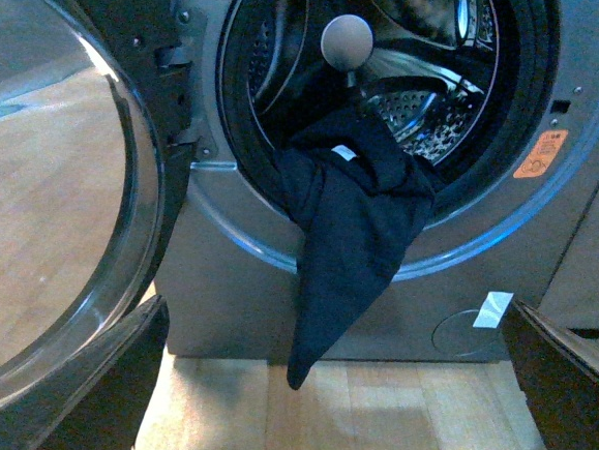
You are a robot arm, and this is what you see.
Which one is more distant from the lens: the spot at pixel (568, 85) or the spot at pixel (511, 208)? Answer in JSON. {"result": "spot at pixel (511, 208)"}
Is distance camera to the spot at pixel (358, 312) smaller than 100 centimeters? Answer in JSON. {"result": true}
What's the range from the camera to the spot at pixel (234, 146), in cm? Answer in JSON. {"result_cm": 48.9}
